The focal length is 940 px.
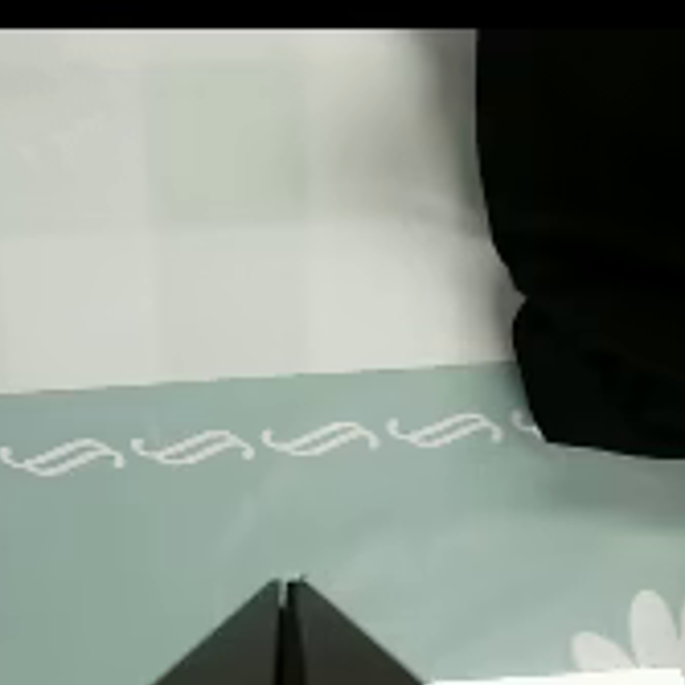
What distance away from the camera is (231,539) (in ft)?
0.93

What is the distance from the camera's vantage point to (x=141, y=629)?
28.5 cm

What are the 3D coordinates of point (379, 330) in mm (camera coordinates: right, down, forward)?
(11, -4, 280)

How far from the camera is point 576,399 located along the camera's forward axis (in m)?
0.29

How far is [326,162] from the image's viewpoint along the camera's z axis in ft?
0.87

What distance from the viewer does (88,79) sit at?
0.811 feet

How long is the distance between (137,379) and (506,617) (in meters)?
0.14

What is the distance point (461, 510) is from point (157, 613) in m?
0.10

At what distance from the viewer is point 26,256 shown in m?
0.25

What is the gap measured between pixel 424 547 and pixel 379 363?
0.06 meters

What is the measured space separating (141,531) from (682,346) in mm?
168

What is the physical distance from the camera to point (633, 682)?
1.051 feet

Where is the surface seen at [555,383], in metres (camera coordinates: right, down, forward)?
(0.064, 0.012, 0.286)

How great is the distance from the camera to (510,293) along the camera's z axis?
28.5cm

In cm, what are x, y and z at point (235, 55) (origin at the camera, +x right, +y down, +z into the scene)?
(-2.8, -7.5, 25.3)

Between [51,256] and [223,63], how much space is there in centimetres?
6.9

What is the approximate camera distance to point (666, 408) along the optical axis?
285 millimetres

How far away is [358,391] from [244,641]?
0.14 meters
